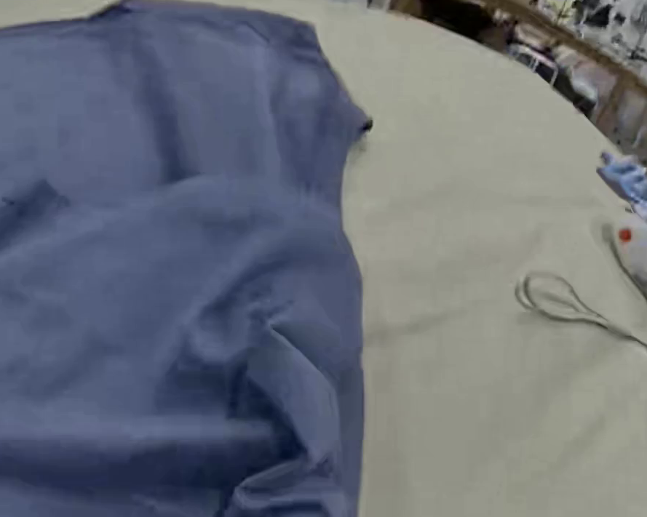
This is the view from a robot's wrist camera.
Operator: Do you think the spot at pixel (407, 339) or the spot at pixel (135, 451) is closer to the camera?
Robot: spot at pixel (135, 451)
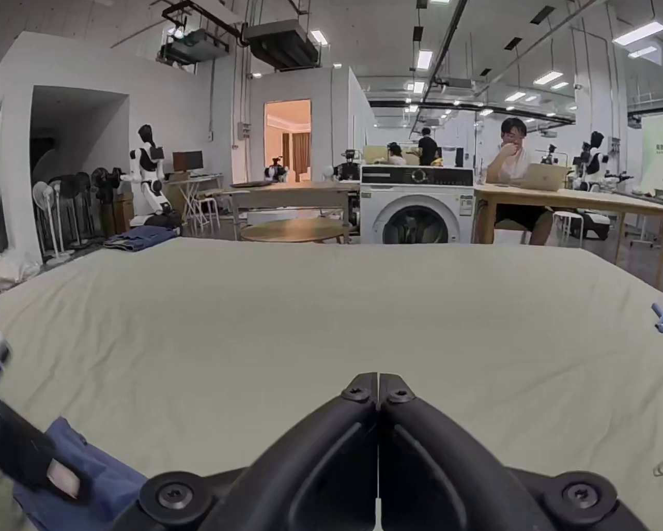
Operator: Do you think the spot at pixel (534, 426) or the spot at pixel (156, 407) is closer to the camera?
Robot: spot at pixel (534, 426)
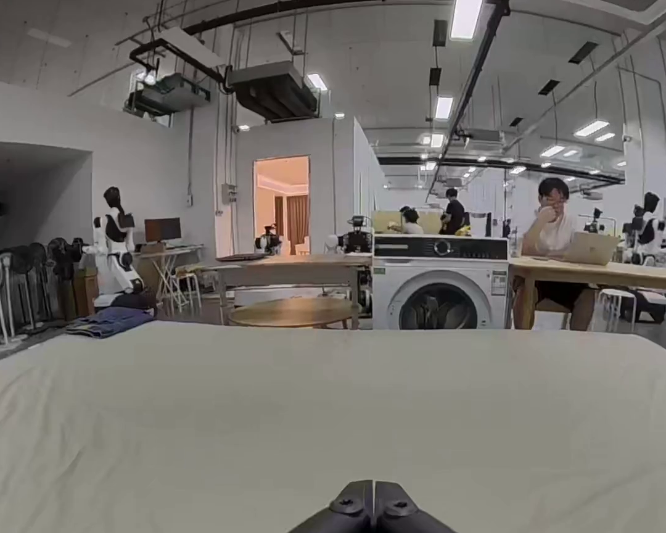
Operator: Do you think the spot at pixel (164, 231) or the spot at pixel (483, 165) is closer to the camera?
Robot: spot at pixel (164, 231)
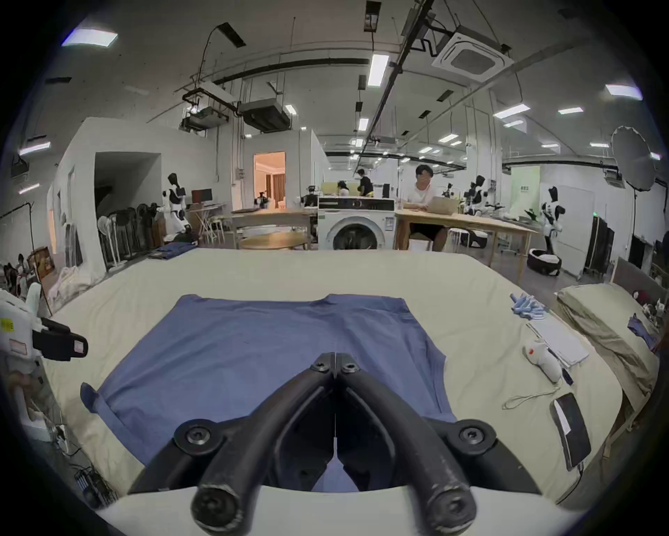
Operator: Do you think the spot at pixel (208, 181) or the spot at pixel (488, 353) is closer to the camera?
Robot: spot at pixel (488, 353)
